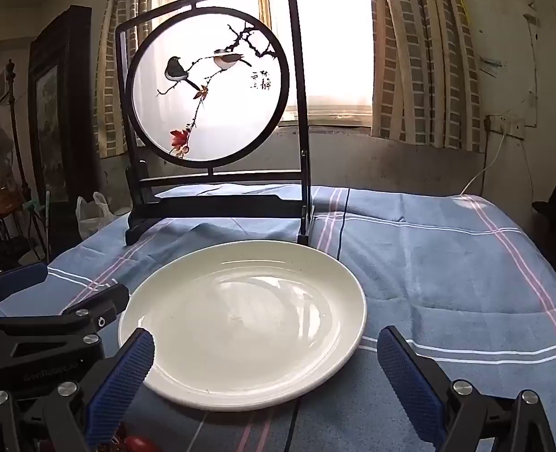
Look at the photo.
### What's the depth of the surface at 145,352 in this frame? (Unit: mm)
92 millimetres.

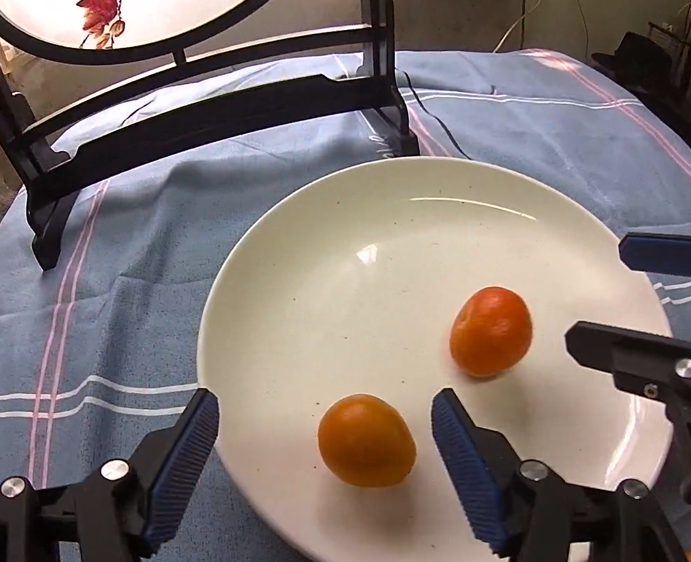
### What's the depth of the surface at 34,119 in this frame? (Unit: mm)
246 millimetres.

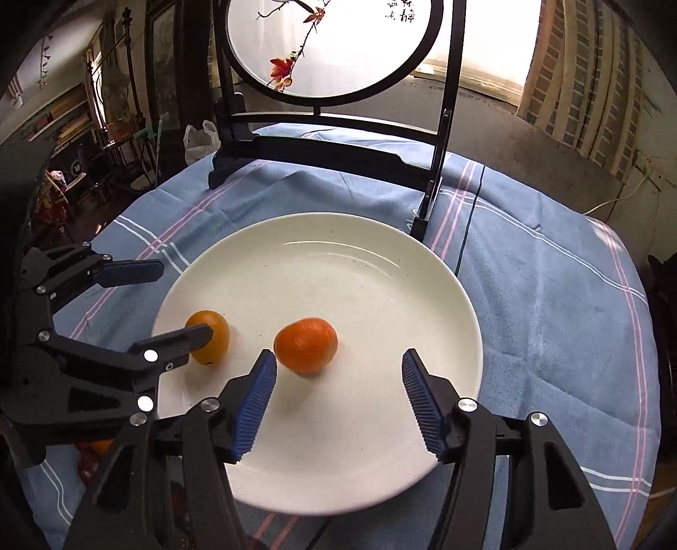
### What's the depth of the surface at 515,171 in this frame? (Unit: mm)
728 millimetres.

